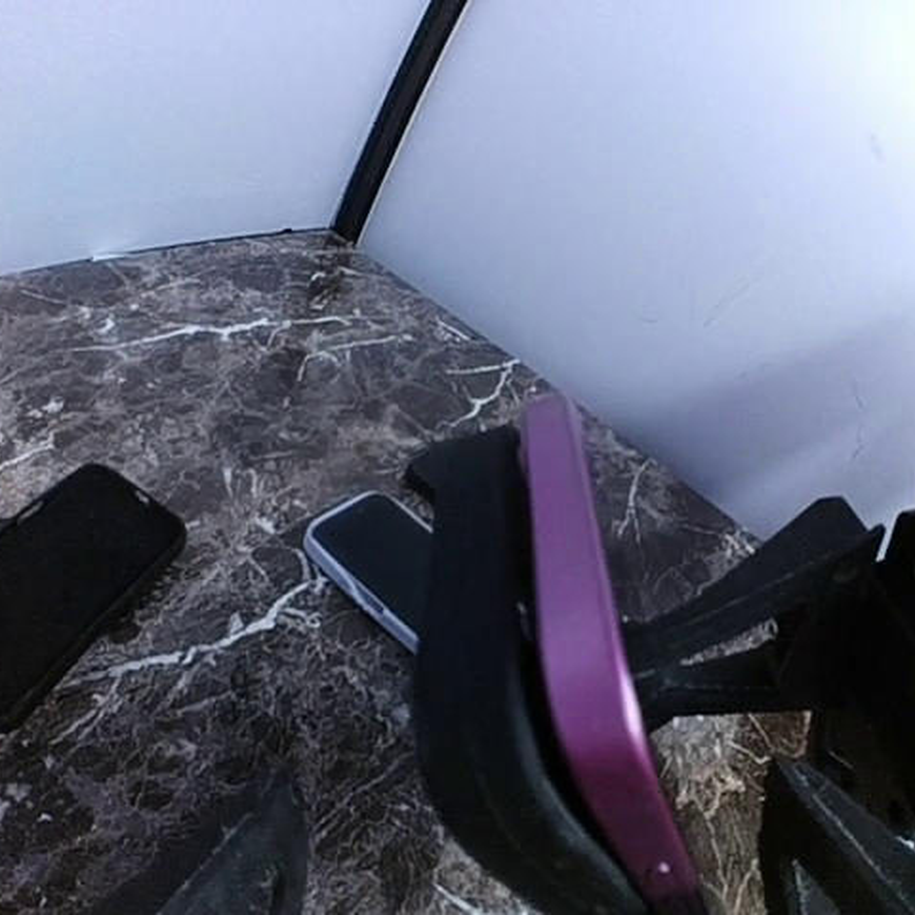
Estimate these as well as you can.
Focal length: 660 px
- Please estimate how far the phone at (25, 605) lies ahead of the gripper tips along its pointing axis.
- Around 121 mm.
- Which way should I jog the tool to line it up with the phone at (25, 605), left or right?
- Left.
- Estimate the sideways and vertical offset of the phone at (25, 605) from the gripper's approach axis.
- Left: 226 mm, down: 67 mm.
